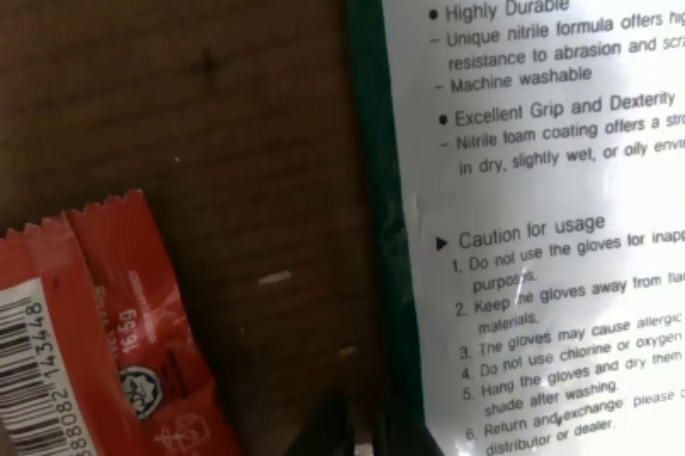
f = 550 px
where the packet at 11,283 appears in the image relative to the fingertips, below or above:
above
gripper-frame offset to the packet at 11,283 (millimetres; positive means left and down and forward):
(50, -29, -2)
